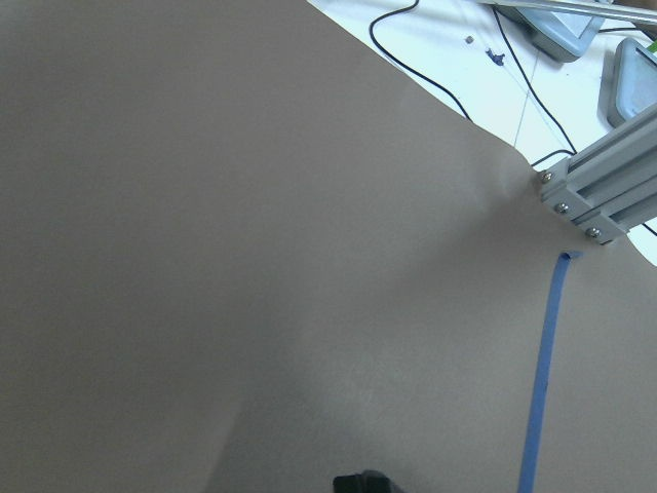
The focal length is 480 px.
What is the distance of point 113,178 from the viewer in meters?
0.227

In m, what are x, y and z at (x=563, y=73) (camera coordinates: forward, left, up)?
(0.674, -0.331, 0.249)

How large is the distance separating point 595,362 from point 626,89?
20.88 inches

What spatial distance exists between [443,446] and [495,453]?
34mm

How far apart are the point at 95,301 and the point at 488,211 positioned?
251 millimetres

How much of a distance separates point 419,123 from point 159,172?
0.186m

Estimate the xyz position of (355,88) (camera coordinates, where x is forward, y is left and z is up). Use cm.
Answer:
(32.4, -1.8, 10.9)

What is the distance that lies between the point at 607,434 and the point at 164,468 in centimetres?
26.2

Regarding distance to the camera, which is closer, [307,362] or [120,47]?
[307,362]

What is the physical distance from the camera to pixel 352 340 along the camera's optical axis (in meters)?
0.247

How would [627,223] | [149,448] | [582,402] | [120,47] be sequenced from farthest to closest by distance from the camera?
[627,223], [582,402], [120,47], [149,448]

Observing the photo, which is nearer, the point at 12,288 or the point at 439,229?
the point at 12,288

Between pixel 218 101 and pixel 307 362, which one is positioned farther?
pixel 218 101

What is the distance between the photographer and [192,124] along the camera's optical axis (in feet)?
0.846

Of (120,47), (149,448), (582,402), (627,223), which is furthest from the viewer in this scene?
(627,223)

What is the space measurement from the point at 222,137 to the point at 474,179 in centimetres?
17.9

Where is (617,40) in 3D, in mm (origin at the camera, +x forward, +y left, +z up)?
(804, -488, 354)

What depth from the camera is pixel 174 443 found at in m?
0.193

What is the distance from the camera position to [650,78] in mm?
730

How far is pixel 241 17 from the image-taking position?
1.001 ft

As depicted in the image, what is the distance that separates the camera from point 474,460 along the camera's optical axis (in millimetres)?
248

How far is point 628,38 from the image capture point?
0.750 m

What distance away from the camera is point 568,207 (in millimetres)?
348
